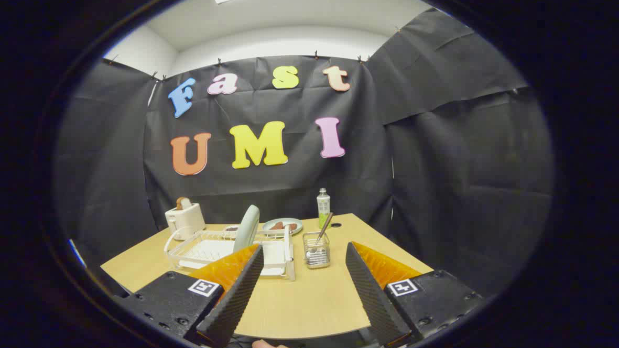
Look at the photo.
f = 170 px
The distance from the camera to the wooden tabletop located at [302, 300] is 26.2cm.
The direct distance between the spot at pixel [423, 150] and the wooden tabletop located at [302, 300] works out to 93.8cm.
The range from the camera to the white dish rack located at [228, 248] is 51.7cm.
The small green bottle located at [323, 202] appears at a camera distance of 74.7cm.
